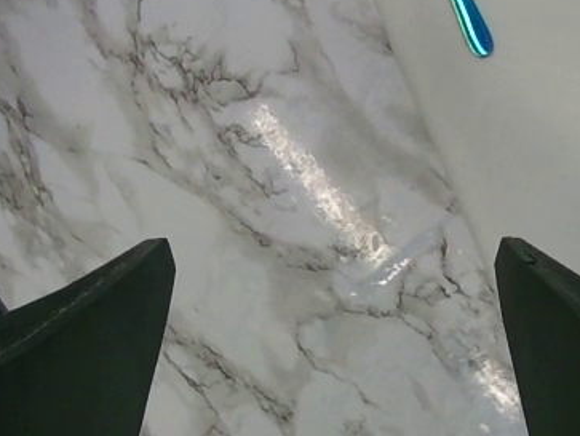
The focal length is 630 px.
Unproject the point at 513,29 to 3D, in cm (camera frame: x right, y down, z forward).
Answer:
(10.5, -8.9, 28.2)

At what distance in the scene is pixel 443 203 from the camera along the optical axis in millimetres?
305

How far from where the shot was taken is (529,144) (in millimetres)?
283

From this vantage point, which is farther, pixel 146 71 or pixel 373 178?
pixel 146 71

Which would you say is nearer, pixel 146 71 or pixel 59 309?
pixel 59 309

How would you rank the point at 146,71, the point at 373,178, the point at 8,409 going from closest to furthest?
the point at 8,409 < the point at 373,178 < the point at 146,71

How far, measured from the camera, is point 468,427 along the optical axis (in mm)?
310

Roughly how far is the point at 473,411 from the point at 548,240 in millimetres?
93

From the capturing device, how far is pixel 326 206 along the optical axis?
33.1cm

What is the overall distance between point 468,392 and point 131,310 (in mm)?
226

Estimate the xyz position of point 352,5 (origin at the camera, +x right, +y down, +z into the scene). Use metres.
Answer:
(0.032, -0.110, 0.315)

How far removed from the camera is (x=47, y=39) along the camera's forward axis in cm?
40.1

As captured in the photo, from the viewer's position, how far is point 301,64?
1.084ft

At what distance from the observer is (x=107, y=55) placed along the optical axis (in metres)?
0.383

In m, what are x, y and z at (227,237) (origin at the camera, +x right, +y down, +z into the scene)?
(-0.034, 0.010, 0.358)

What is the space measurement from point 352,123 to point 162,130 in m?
0.117

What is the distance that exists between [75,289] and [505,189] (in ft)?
0.738

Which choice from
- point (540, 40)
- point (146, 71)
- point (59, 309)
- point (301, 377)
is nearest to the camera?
point (59, 309)

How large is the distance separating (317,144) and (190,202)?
0.277 ft

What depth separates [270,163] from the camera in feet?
1.125

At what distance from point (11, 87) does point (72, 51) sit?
0.053 metres

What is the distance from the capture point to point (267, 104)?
34.1cm

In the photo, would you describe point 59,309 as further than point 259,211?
No
